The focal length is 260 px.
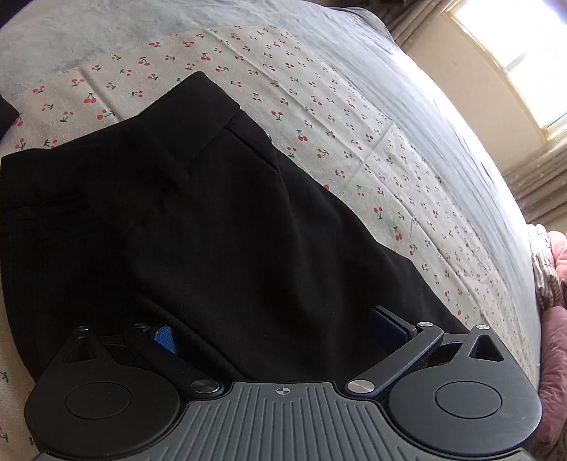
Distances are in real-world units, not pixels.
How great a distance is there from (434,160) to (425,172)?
97 millimetres

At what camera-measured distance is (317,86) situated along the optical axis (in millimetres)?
326

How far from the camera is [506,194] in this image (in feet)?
2.806

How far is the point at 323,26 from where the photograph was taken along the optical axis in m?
0.521

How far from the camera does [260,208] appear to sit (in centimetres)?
17.4

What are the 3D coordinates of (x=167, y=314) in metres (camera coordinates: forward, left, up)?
(0.128, 0.063, -0.037)

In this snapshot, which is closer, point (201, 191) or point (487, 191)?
point (201, 191)

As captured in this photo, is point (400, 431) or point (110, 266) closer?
point (400, 431)

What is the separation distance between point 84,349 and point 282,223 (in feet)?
0.448

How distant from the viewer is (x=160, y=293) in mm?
130

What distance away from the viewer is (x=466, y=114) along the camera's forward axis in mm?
1601

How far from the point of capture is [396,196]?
30.9 centimetres

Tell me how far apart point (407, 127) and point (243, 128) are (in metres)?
0.400

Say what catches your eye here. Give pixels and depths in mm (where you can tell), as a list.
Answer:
- black pants (220, 227): 162 mm
- grey sheet (71, 42)
- cherry-print cloth (319, 106): 307 mm
- pink quilt (554, 351)

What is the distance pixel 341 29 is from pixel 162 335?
0.884 m

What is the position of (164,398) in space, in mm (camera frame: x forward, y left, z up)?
(52, 29, -37)

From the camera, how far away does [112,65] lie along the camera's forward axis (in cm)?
18.1
